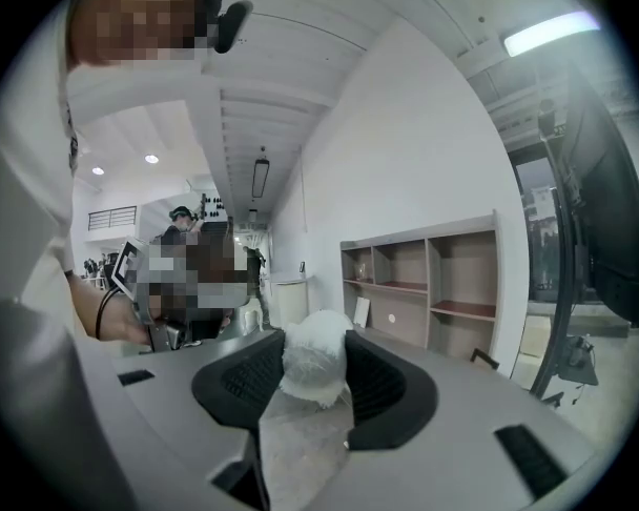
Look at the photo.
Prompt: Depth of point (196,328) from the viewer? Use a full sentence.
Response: Relative to the camera, point (196,328) sits at a depth of 17 centimetres.

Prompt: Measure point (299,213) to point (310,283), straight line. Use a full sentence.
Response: The actual distance between point (299,213) and point (310,283) is close to 107 centimetres.

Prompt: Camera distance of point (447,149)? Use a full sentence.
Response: The z-distance from the camera to point (447,149) is 50 centimetres.

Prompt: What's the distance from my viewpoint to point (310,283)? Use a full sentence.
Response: Point (310,283) sits 209 centimetres from the camera.

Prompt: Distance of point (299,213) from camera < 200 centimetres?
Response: no

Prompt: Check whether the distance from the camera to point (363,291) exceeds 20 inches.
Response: yes

